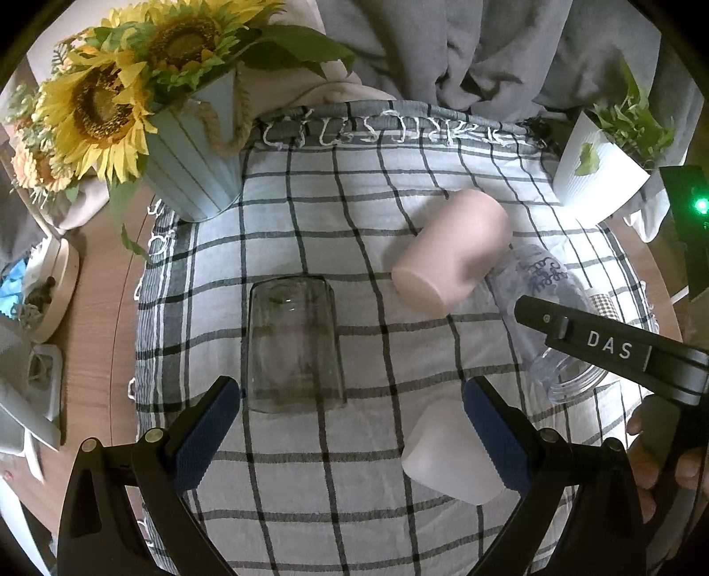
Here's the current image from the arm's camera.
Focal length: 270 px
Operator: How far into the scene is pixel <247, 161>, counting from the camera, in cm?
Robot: 31.9 cm
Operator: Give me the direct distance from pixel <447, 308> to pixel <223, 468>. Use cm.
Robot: 22.3 cm
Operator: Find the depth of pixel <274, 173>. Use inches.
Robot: 12.3 in
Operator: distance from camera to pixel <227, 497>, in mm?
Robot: 164 mm
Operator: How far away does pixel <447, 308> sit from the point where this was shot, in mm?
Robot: 199 mm
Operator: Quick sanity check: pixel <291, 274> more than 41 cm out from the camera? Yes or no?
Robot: no
